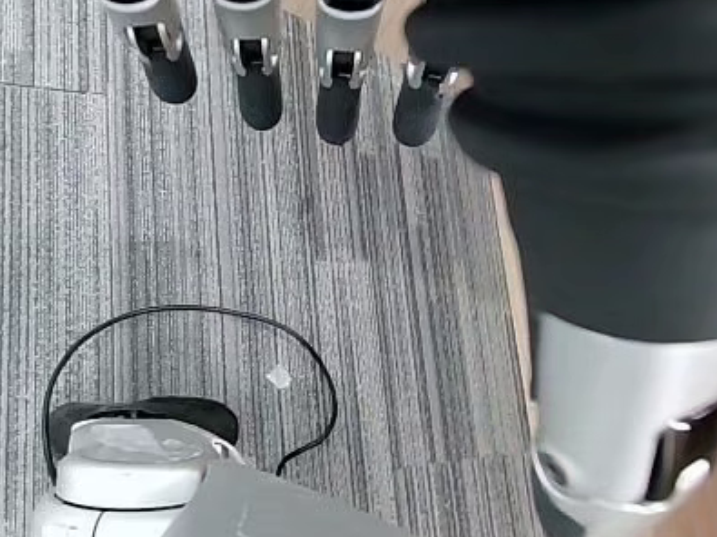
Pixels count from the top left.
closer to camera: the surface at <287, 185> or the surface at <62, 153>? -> The surface at <62, 153>
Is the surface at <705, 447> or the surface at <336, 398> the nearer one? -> The surface at <705, 447>
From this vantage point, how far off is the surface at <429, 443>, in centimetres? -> 69.7 centimeters
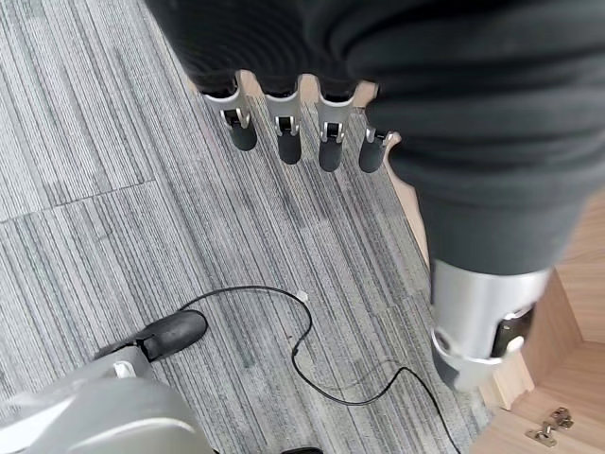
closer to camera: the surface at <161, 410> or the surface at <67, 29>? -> The surface at <161, 410>
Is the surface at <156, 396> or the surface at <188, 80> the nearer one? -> The surface at <156, 396>
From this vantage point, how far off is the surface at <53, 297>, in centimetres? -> 49.0 centimeters
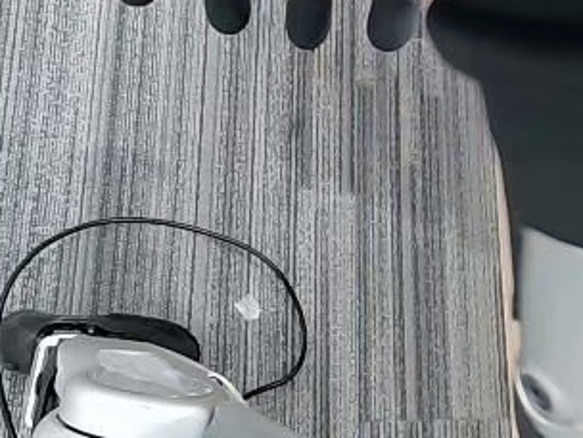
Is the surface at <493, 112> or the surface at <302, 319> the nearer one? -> The surface at <493, 112>
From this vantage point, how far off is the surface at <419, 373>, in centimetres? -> 70.6 centimeters
